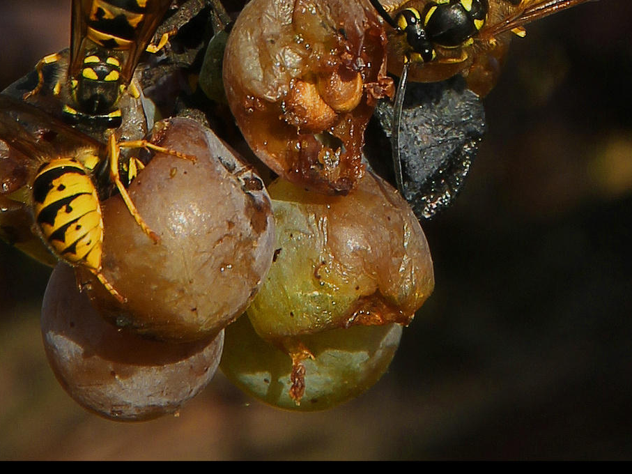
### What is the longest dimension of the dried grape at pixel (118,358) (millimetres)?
14 mm

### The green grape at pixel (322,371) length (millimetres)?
14 mm

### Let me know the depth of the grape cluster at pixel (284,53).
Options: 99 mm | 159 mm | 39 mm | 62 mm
99 mm

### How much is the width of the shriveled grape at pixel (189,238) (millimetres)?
15 mm

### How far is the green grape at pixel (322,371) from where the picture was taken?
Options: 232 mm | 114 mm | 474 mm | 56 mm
114 mm

